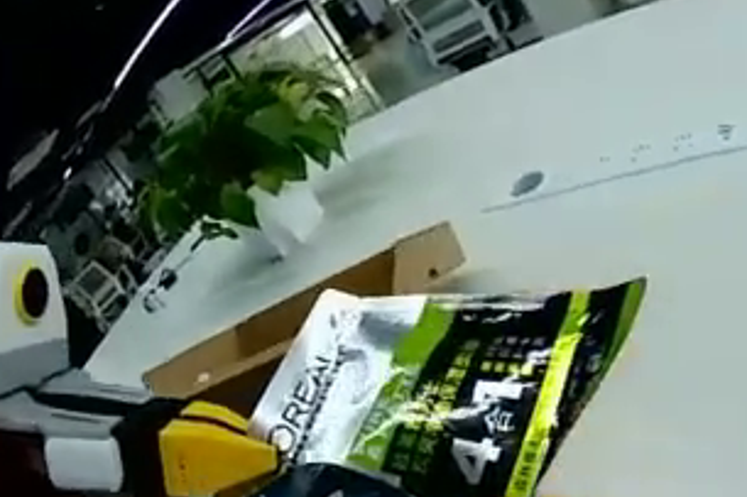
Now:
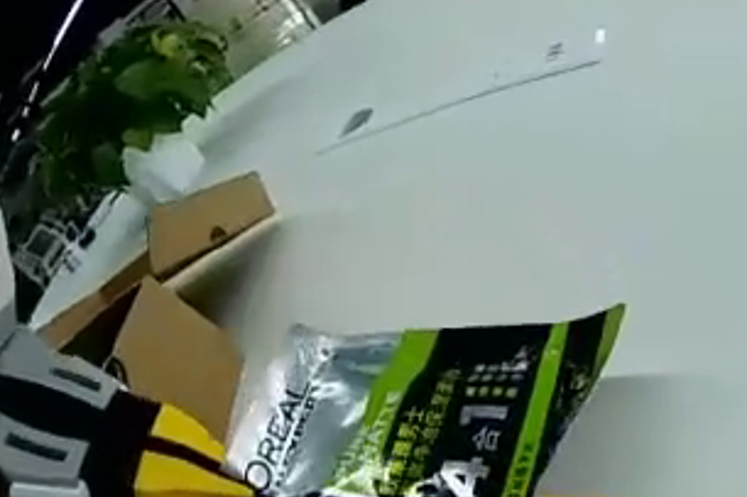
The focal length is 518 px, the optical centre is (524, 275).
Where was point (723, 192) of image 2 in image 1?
out of view
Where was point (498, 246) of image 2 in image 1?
[735, 291]
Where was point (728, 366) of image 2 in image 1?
out of view
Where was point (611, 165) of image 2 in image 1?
out of view
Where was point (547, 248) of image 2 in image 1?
out of view
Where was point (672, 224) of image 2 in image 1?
out of view
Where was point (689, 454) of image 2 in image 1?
out of view
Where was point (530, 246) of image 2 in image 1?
out of view
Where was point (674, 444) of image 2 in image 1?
out of view
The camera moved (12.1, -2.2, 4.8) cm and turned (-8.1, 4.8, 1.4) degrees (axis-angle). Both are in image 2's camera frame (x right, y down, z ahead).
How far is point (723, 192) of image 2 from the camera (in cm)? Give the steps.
Same point in image 1: out of view, so can't triangulate
Estimated depth ~ 22.5 cm
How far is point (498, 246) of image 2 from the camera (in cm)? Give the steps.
Same point in image 1: (735, 291)
Lens distortion: too large to triangulate
Estimated depth ~ 26.8 cm
